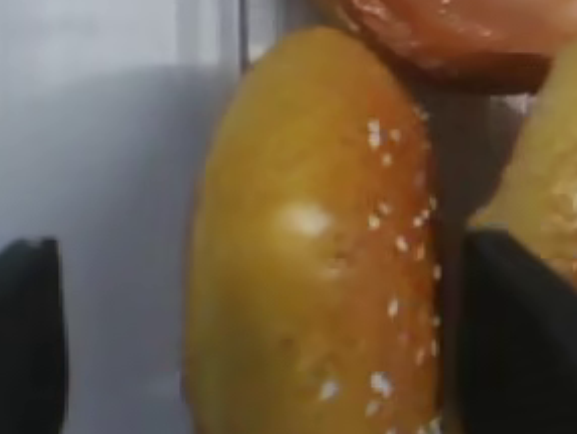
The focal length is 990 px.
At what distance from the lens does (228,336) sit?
0.471 ft

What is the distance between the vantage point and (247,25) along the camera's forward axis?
21.7cm

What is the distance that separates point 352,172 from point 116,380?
0.311ft

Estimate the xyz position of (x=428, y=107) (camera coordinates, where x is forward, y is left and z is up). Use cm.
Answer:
(23.2, -3.3, 2.6)

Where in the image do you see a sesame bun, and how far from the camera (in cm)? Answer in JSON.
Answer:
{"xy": [313, 281], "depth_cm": 14.5}

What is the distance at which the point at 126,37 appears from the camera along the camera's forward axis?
0.685 ft

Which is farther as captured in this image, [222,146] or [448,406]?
[448,406]

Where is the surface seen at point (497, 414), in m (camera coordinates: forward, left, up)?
(0.109, -0.022, -0.021)

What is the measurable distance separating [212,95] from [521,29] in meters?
0.070

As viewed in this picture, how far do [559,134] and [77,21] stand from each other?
0.101 metres

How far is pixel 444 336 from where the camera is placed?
0.174 metres

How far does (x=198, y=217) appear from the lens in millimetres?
146

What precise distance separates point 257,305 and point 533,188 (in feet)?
0.176

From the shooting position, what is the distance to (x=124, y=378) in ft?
0.726

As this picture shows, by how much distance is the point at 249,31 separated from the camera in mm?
217

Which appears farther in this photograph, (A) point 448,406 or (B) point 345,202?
(A) point 448,406

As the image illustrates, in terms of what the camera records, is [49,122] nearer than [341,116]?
No

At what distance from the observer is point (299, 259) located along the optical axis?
0.472ft
